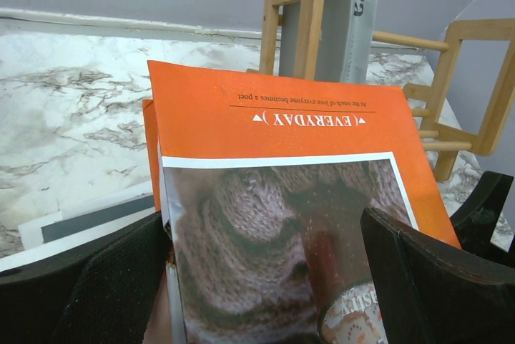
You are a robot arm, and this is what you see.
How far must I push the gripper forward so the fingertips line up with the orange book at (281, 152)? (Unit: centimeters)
Around 3.1 centimetres.
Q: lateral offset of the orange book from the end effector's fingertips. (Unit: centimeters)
Right by 0.7 centimetres.
